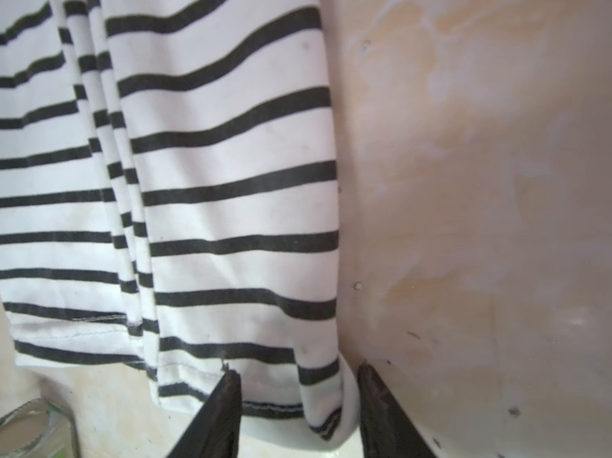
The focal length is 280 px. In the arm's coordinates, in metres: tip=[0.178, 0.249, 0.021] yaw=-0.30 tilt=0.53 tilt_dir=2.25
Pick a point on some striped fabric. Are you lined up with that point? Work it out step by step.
Striped fabric: pixel (150, 101)
Going straight down, the gripper lands at: (296, 382)
Error right in the image ≈ -0.047 m
Error up in the image ≈ 0.087 m
Image right, in the arm's axes = (cos(yaw), sin(yaw)) = (cos(-0.30), sin(-0.30)) = (0.955, -0.296)
Image up, in the arm's axes = (-sin(yaw), cos(yaw)) = (0.296, 0.955)
Move = error right × image right + error up × image up = -0.047 × (0.955, -0.296) + 0.087 × (0.296, 0.955) = (-0.019, 0.097) m
Target = tip + move = (0.178, 0.249) + (-0.019, 0.097) = (0.159, 0.346) m
Length of the move = √((-0.019)² + 0.097²) = 0.099 m
Lined up (within 0.02 m)? 0.099 ≥ 0.02, so no
